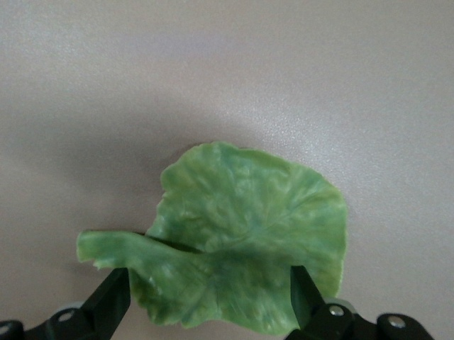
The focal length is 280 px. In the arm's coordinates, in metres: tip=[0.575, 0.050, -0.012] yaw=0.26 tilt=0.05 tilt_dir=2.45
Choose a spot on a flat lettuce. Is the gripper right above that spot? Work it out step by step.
Flat lettuce: pixel (241, 265)
Going straight down, the gripper lands at: (210, 270)
Offset right in the image ≈ 0.018 m
Offset up in the image ≈ 0.008 m
Image right, in the arm's axes = (cos(yaw), sin(yaw)) = (cos(0.26), sin(0.26)) = (0.966, 0.257)
Image up, in the arm's axes = (-sin(yaw), cos(yaw)) = (-0.257, 0.966)
Move = offset right · image right + offset up · image up = 0.018 · (0.966, 0.257) + 0.008 · (-0.257, 0.966) = (0.015, 0.012) m
Goal = tip + move = (0.575, 0.050) + (0.015, 0.012) = (0.590, 0.062) m
Distance to move = √(0.015² + 0.012²) = 0.019 m
Lined up (within 0.02 m)? 0.019 < 0.02, so yes
